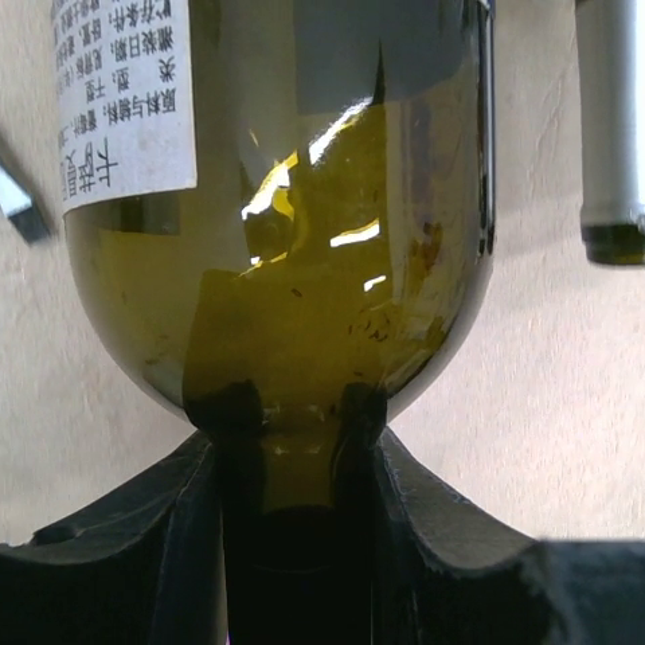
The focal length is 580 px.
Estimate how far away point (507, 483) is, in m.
0.22
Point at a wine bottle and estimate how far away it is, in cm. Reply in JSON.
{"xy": [280, 221], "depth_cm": 7.6}
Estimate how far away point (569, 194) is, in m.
0.21
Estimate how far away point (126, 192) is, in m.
0.08
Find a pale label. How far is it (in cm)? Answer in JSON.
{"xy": [121, 40], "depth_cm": 7.3}
